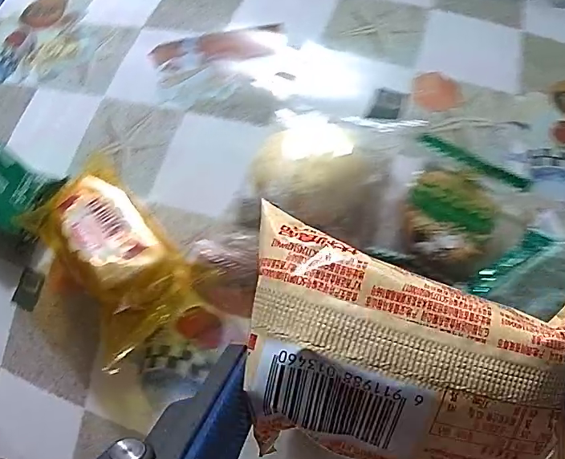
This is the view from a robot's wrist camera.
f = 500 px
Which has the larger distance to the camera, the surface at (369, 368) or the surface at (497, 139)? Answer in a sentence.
Of the surface at (369, 368) and the surface at (497, 139), the one farther from the camera is the surface at (497, 139).
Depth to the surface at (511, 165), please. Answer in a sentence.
The depth of the surface at (511, 165) is 26.4 cm.
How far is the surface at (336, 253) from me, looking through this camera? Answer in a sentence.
The depth of the surface at (336, 253) is 11.7 cm.
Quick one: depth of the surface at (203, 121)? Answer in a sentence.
The camera depth at the surface at (203, 121) is 30.0 cm.
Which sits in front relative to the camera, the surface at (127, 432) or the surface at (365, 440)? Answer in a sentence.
Of the surface at (127, 432) and the surface at (365, 440), the shallower in depth is the surface at (365, 440).
